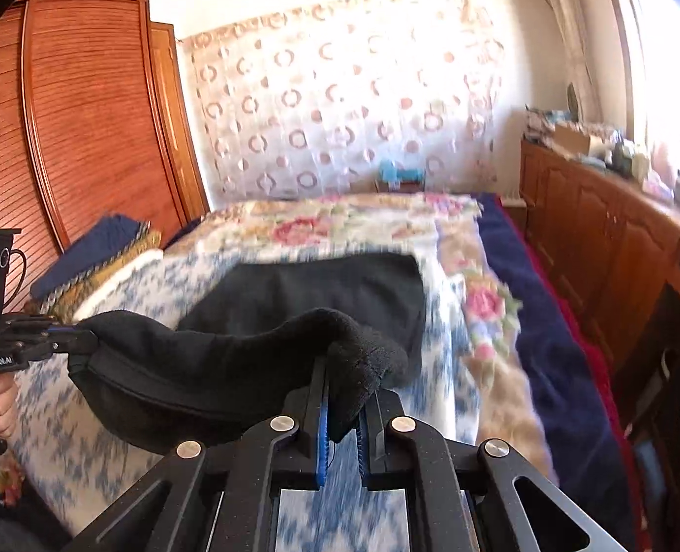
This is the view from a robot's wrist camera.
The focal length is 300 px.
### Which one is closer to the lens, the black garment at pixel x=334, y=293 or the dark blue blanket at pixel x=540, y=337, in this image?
the black garment

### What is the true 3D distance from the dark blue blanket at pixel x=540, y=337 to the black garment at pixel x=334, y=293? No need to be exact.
50 centimetres

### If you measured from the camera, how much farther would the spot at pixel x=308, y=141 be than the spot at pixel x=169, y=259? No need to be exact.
148 centimetres

